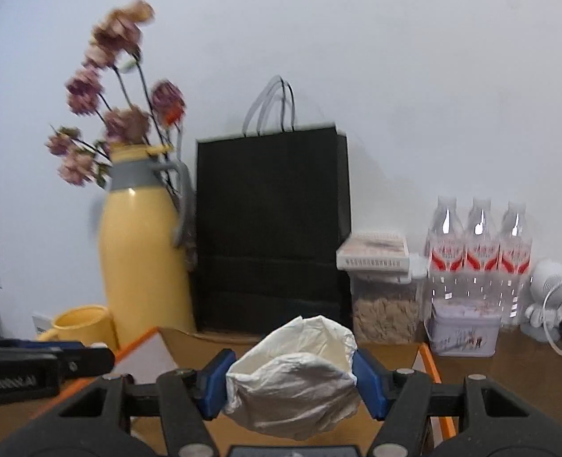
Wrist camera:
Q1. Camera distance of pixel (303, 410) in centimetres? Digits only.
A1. 11.6

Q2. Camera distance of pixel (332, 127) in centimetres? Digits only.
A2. 44.5

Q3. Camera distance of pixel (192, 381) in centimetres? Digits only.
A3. 9.2

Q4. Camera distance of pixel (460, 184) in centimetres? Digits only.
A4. 49.9

